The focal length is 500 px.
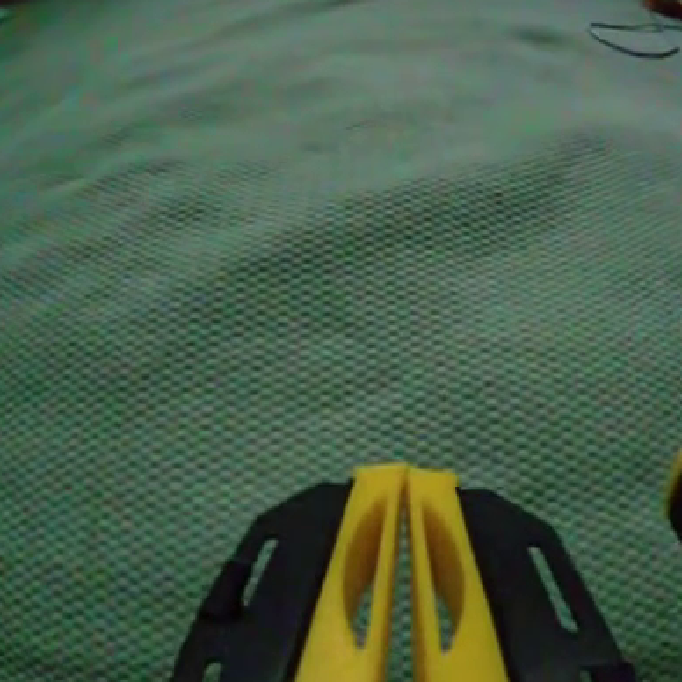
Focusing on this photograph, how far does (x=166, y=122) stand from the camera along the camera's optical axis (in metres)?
0.478

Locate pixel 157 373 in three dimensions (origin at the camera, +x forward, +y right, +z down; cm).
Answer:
(31.1, -11.8, 1.6)

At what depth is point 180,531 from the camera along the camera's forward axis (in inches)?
9.95

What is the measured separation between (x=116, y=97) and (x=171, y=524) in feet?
1.647

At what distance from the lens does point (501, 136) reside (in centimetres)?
44.5

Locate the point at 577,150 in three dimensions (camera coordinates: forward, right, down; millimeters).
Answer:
(436, 215, -196)

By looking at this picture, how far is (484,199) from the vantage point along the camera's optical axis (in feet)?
1.272

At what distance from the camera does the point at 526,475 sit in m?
0.258

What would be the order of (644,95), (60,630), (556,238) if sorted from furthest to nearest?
(644,95), (556,238), (60,630)

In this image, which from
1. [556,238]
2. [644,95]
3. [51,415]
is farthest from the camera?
[644,95]

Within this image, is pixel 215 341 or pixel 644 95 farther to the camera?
pixel 644 95

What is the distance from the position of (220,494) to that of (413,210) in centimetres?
25.1

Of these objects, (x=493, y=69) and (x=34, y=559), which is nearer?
(x=34, y=559)

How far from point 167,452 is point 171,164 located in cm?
27.7

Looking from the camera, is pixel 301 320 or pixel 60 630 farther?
pixel 301 320

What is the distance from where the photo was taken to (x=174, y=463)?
0.276 m

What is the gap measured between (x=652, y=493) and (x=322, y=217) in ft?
0.978

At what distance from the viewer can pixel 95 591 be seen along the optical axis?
0.235 m

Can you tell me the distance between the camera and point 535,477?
25.7 cm

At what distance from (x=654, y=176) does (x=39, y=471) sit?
568mm

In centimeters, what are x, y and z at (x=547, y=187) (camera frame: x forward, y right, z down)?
(40.2, 16.9, -14.0)

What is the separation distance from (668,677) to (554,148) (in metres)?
0.443

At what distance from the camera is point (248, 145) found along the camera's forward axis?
17.47 inches
